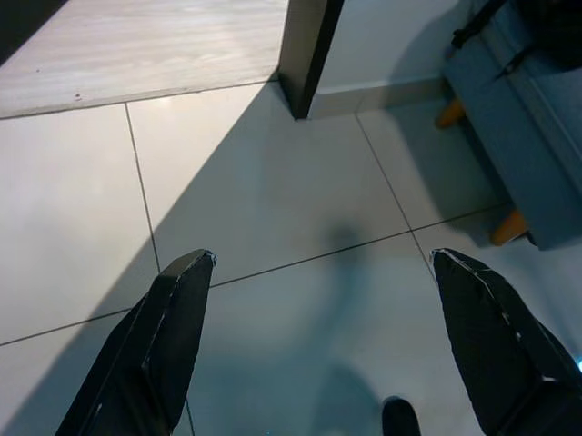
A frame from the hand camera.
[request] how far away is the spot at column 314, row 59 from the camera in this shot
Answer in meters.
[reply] 0.825
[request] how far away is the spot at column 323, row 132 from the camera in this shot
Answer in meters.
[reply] 1.010
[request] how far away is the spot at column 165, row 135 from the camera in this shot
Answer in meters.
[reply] 0.932
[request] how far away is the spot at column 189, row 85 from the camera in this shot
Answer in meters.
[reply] 1.007
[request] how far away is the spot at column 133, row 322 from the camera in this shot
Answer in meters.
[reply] 0.076
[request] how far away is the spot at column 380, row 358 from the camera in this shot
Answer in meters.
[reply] 0.802
